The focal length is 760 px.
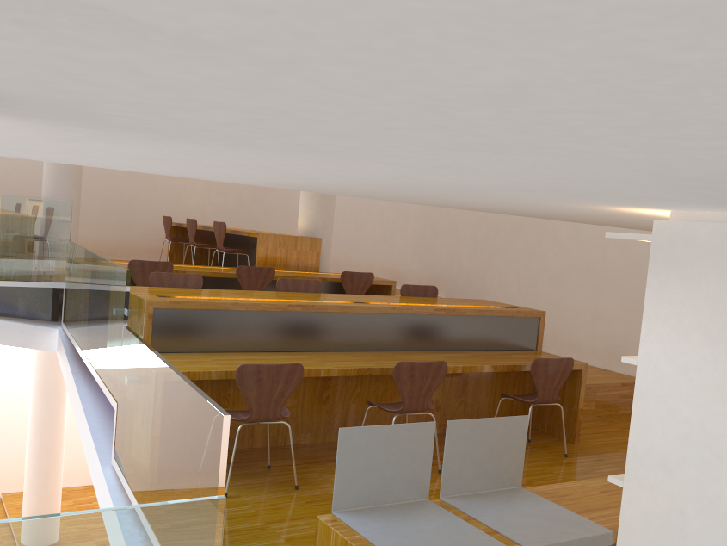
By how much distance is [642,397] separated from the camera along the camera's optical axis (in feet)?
6.53

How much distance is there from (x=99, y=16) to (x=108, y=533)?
7.26ft

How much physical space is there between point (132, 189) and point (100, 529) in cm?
922

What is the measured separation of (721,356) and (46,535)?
1950 mm

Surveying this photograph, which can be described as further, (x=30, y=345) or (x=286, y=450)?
(x=30, y=345)

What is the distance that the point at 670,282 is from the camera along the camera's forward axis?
1934mm

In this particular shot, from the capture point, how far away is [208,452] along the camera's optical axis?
2702mm

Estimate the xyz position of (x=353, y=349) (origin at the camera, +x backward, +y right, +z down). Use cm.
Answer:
(-517, -7, 52)

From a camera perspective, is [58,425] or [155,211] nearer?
[58,425]

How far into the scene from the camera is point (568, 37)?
1.45 ft

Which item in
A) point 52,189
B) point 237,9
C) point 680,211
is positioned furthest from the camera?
point 52,189

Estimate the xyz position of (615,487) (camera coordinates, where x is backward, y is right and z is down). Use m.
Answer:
(-3.58, 1.18, 1.00)

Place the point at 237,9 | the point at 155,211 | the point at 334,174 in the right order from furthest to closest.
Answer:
the point at 155,211
the point at 334,174
the point at 237,9

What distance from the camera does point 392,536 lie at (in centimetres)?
274

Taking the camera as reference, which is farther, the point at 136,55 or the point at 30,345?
the point at 30,345

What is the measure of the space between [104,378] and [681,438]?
12.6 ft

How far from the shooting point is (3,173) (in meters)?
10.1

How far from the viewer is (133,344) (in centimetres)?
403

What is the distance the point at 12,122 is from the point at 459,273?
26.9ft

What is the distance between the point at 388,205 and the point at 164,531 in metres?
8.45

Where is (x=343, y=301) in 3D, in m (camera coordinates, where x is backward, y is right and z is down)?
(-5.37, -0.14, 0.20)

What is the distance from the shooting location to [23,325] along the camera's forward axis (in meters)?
6.95

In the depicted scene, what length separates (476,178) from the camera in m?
1.52
